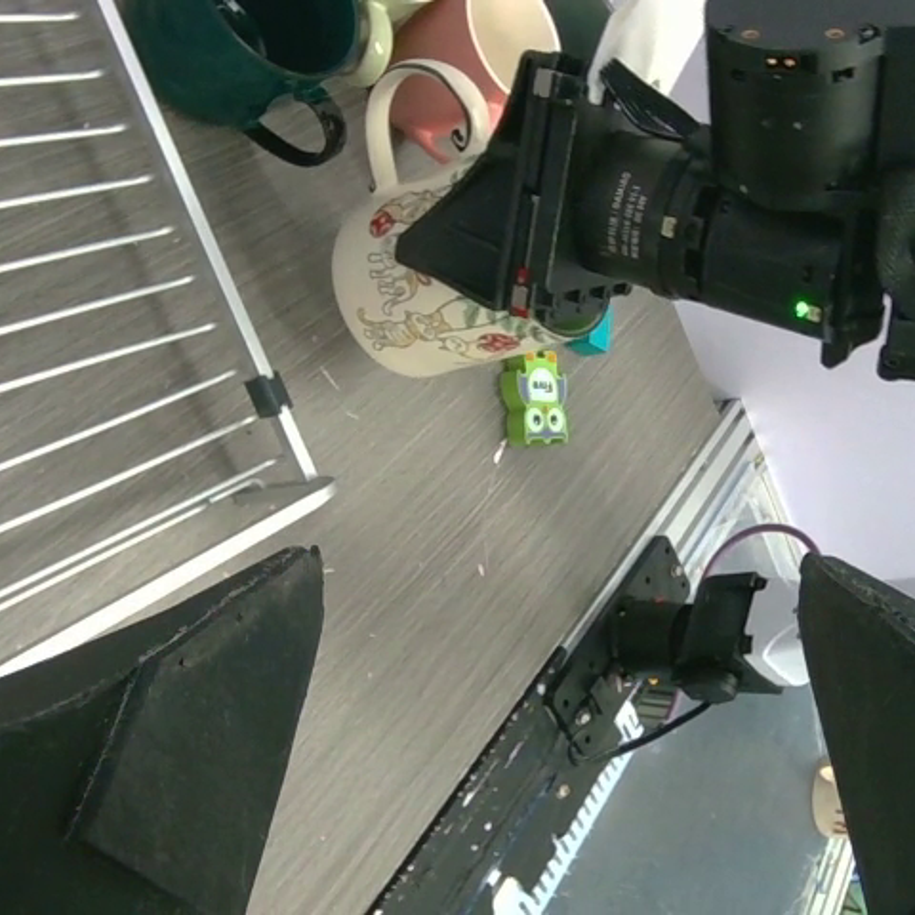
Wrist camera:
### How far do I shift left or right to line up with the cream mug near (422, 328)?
2.8 inches left

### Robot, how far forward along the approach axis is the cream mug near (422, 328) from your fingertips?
8.9 inches

